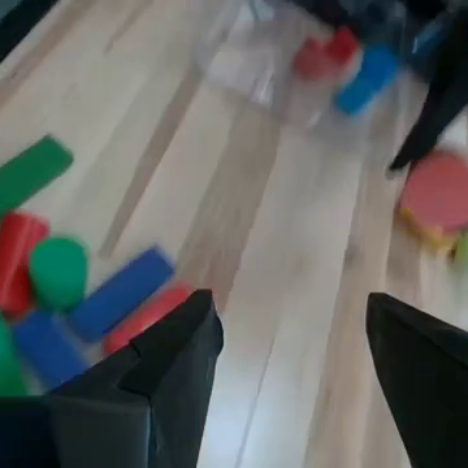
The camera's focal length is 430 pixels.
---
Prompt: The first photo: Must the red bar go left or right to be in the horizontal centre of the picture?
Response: Right

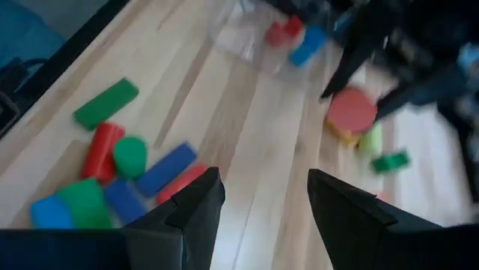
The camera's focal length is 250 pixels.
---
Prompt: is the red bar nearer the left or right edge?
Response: Left

